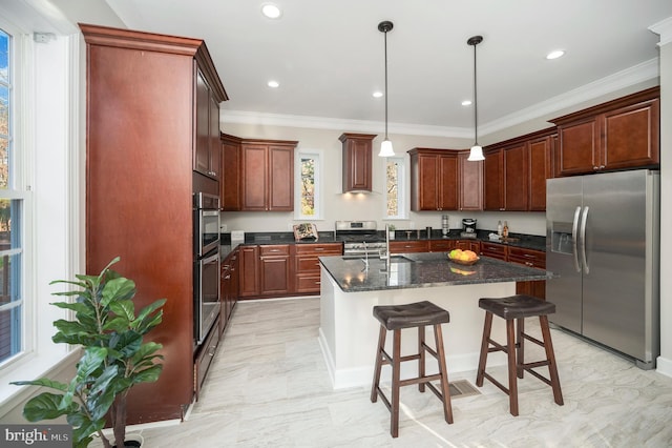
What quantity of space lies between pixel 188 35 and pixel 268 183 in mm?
2257

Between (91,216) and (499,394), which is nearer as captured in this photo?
(91,216)

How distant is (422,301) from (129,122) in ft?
7.72

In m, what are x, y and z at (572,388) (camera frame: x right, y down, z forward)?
(1.84, 1.28, 2.21)

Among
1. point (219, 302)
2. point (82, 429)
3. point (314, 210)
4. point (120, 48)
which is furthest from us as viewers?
point (314, 210)

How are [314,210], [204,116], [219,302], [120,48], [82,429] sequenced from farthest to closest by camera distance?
1. [314,210]
2. [219,302]
3. [204,116]
4. [120,48]
5. [82,429]

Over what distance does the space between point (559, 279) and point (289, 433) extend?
10.6 ft

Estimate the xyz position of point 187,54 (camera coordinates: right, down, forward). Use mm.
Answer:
(-926, -1057, 1769)

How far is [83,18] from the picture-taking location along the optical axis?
5.67 feet

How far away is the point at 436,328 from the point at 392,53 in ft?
8.59

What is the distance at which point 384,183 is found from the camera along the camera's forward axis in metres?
5.26

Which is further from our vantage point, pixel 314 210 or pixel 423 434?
pixel 314 210

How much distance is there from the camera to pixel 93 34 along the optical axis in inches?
64.7

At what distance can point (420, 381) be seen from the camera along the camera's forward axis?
1.81 meters

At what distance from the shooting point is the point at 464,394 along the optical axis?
213cm

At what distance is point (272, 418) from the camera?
6.30 ft

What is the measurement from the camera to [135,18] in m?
2.35

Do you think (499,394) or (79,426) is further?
(499,394)

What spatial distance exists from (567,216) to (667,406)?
1.76 m

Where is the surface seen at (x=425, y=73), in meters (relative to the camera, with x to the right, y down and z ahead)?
(1.05, -1.76, 3.31)

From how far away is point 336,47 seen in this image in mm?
2768

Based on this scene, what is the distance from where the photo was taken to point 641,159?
8.43 feet

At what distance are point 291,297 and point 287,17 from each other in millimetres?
3599
